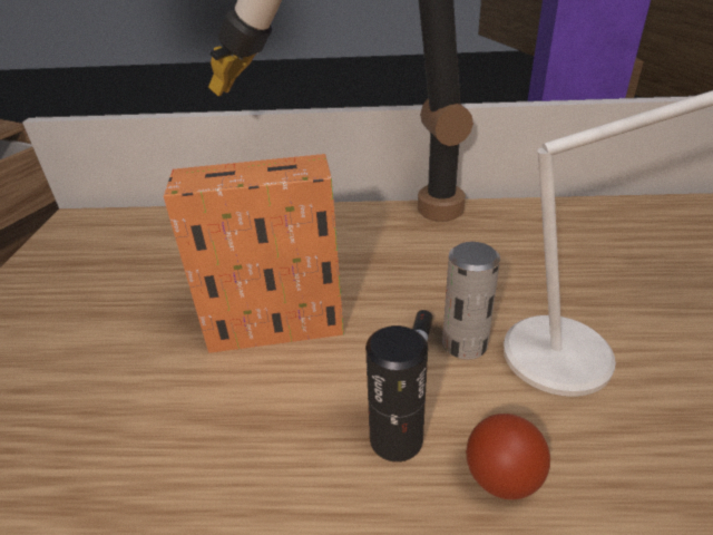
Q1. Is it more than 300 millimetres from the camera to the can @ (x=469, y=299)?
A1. Yes.

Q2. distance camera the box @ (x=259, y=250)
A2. Approximately 556 millimetres.

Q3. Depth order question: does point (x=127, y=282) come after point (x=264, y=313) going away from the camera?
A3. Yes.

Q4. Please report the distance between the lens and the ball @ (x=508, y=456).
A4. Approximately 427 millimetres.

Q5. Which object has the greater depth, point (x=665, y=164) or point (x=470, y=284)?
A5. Point (x=665, y=164).

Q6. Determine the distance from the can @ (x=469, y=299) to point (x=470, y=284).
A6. Approximately 19 millimetres.

